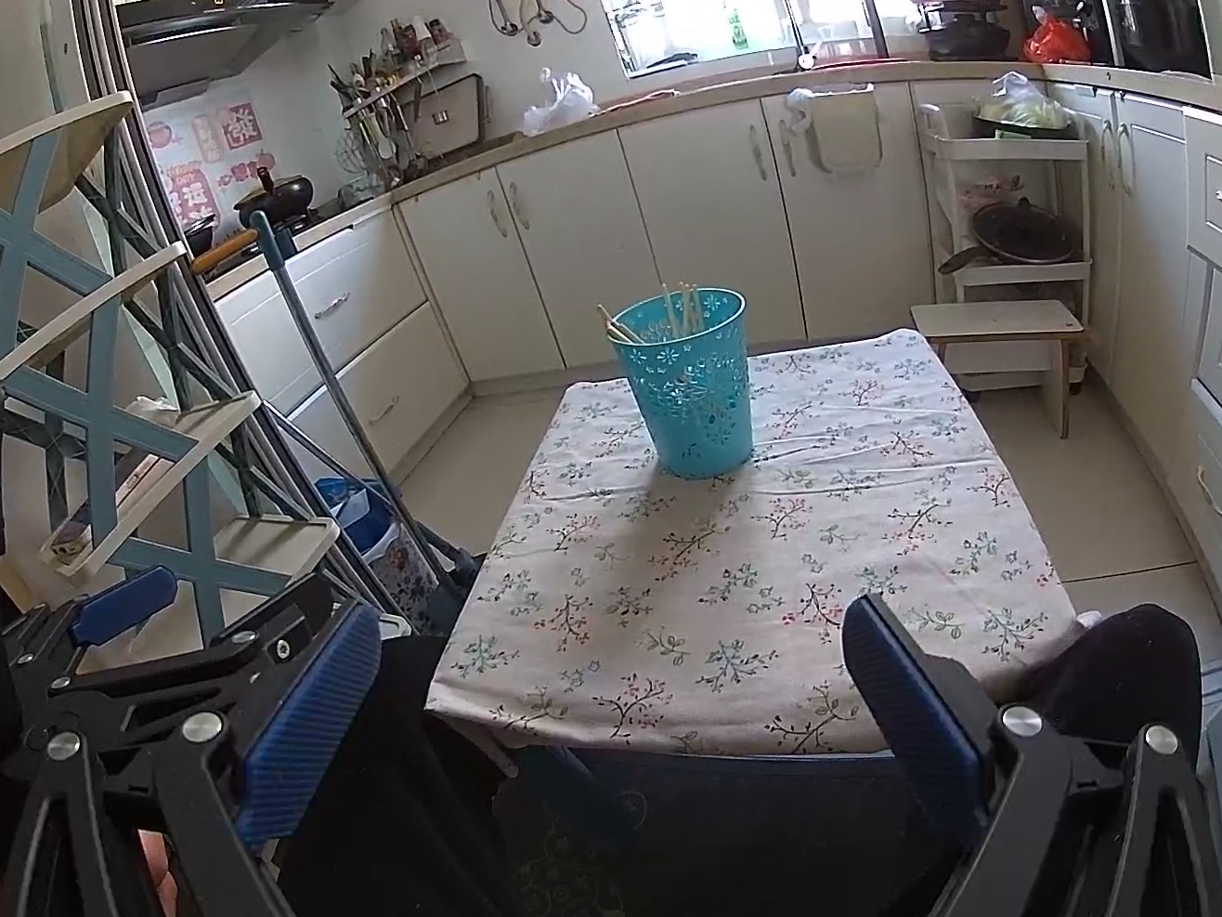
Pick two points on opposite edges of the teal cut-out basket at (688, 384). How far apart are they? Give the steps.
True size ≈ 11.1 cm
Opposite edges: (631, 387), (747, 381)
Size in the image = sqrt((747 - 631)^2 + (387 - 381)^2) = 116 px
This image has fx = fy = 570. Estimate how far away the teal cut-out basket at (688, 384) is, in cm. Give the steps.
Distance from the camera = focal length * true size / size in the image = 570 * 11.1 / 116 = 54.5 cm
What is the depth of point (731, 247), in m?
1.42
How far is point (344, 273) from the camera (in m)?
1.42
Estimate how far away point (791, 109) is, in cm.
112.8
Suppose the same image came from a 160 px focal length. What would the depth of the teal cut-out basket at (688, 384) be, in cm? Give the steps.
Distance from the camera = focal length * true size / size in the image = 160 * 11.1 / 116 = 15.3 cm
